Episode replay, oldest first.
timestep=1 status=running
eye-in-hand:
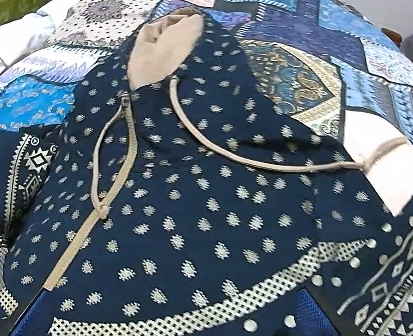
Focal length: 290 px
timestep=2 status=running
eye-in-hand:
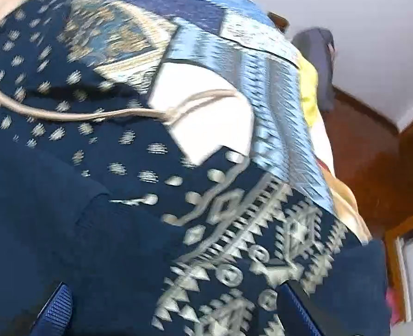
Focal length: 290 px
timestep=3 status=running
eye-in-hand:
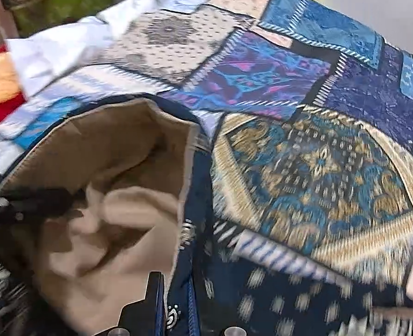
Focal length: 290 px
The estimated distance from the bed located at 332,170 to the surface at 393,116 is 176 millimetres.
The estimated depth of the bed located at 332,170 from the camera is 257 millimetres.
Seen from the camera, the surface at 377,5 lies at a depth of 963 millimetres.
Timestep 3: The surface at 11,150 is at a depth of 326 millimetres.
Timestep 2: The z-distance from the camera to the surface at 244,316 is 140 millimetres.
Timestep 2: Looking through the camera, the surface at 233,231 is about 184 millimetres away.
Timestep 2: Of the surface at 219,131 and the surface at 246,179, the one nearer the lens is the surface at 246,179.
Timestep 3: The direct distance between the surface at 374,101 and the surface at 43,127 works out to 476 millimetres.
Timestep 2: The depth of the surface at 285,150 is 239 millimetres.
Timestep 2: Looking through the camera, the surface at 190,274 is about 142 millimetres away.
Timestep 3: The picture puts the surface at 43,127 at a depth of 367 millimetres.
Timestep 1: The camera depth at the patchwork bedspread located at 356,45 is 424 millimetres.
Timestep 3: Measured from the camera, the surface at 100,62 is 493 millimetres away.
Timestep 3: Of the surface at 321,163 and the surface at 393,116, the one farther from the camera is the surface at 393,116.
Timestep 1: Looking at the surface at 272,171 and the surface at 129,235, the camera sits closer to the surface at 129,235.
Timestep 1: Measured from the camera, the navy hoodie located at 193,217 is 225 millimetres away.
